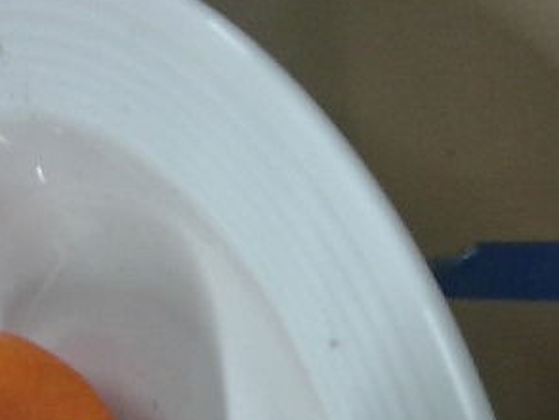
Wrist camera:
Of the point at <189, 37> and the point at <386, 216>, the more remote from the camera is the point at <189, 37>.
The camera is separated from the point at <248, 86> by 12.8 cm.
From where the picture was taken, the point at <460, 88> is about 14.5 cm away.
When the point at <363, 130> and the point at <544, 46> are compared by camera distance, the farther is the point at <363, 130>.
The point at <271, 50> appears at a camera distance of 16.8 cm.
